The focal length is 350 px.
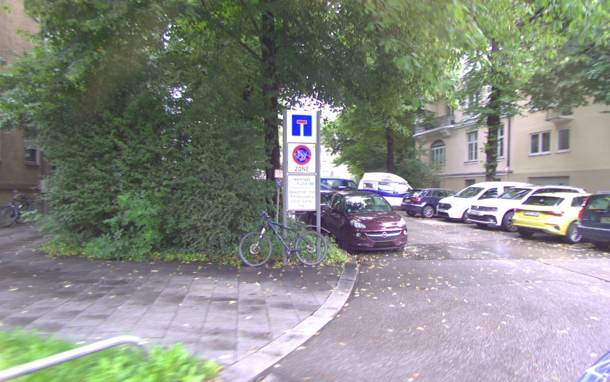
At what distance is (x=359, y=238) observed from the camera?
877 cm

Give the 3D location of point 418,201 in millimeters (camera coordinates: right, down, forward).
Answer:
(5488, 500, 16956)

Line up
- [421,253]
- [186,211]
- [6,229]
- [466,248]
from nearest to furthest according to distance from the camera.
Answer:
1. [186,211]
2. [421,253]
3. [466,248]
4. [6,229]

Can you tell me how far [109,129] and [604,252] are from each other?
11.4 metres

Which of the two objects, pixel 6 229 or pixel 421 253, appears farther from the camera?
pixel 6 229

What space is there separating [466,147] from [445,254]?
24009 millimetres

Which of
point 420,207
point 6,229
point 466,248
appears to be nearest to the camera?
point 466,248

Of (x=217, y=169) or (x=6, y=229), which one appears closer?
(x=217, y=169)

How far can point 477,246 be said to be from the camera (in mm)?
9253

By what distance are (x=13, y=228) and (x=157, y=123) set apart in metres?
7.42

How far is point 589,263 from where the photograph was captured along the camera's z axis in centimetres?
707

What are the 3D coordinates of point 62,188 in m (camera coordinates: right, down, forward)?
(-5.50, -0.05, 8.19)

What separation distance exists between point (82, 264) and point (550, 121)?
2516cm

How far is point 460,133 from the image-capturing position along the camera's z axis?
3003 centimetres

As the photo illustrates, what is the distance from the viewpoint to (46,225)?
27.3ft

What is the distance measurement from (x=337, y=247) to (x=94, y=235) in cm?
548

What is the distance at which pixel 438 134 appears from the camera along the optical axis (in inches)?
1262

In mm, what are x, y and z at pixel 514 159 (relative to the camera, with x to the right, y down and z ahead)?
(14710, -2100, 24494)

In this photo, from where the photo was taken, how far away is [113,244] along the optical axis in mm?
7102

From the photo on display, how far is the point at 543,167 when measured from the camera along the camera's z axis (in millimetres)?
22133

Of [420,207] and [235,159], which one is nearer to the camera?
[235,159]

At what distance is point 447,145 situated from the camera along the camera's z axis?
31.8m

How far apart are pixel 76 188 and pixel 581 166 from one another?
2398 centimetres
